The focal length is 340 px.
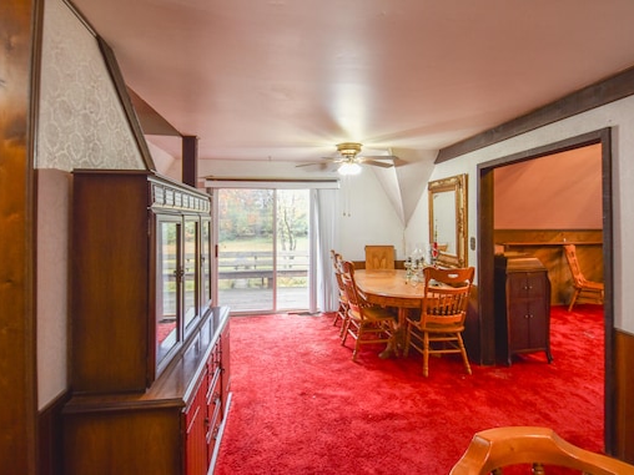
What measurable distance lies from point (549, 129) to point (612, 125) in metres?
0.50

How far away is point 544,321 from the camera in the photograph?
3367mm

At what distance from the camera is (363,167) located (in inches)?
203

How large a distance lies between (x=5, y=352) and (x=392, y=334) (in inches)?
121

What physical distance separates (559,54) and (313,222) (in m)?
3.64

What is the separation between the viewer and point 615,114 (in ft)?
6.49

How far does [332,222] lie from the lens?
16.5 feet

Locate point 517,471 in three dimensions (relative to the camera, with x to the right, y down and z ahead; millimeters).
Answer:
(1112, 1305, 1882)

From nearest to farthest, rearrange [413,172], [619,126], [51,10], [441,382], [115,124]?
[51,10] < [115,124] < [619,126] < [441,382] < [413,172]

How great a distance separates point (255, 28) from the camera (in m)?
1.41

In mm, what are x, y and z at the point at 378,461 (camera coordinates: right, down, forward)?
(355, 1296, 1949)

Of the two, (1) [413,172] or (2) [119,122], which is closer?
(2) [119,122]

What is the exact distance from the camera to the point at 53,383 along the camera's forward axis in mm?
1180

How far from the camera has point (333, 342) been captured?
3891 millimetres

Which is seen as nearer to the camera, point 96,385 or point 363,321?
point 96,385

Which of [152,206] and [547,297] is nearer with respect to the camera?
[152,206]

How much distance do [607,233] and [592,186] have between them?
10.3 ft

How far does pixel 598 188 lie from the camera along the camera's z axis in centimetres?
455

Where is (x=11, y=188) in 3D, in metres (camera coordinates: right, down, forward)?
(-0.93, -0.15, 1.03)

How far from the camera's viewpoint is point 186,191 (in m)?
1.80

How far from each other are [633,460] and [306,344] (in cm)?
270

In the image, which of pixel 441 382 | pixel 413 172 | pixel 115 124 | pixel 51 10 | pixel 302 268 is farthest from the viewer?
pixel 302 268

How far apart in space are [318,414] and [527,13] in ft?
8.37
